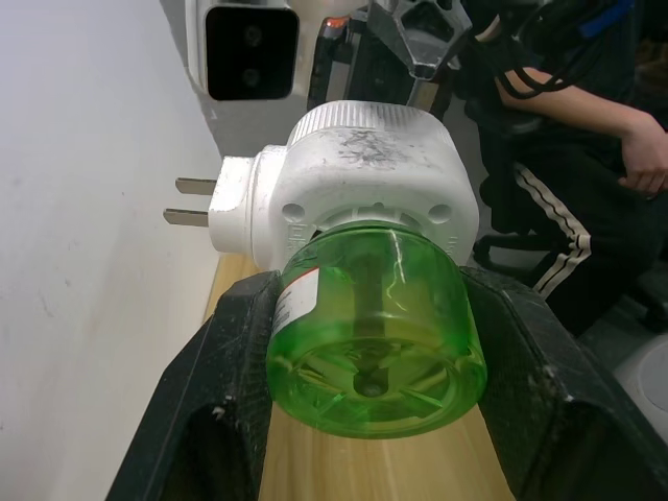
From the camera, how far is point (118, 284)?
1.141 ft

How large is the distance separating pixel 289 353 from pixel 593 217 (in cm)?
95.8

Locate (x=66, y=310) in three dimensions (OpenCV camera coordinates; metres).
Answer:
(-0.185, 0.043, 0.282)

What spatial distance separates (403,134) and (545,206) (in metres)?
0.893

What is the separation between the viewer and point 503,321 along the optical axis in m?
0.071

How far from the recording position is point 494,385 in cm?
7.4

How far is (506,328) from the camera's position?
0.070 m

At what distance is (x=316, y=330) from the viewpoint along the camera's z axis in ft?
0.228

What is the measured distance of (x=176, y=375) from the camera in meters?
0.063

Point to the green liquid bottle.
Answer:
(372, 334)

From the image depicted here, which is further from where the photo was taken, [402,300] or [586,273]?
[586,273]

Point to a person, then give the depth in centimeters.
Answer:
(583, 158), 87.0 centimeters

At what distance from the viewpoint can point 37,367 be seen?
0.810 feet

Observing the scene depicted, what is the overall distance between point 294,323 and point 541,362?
4.0 centimetres

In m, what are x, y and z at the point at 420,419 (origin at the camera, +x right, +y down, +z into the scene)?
(0.017, 0.034, 0.082)

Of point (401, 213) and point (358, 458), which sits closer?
point (401, 213)

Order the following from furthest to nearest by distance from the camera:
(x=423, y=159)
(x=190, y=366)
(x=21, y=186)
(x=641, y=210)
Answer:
(x=641, y=210) → (x=21, y=186) → (x=423, y=159) → (x=190, y=366)

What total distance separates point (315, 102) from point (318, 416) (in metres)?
0.131

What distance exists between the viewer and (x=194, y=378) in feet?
0.203
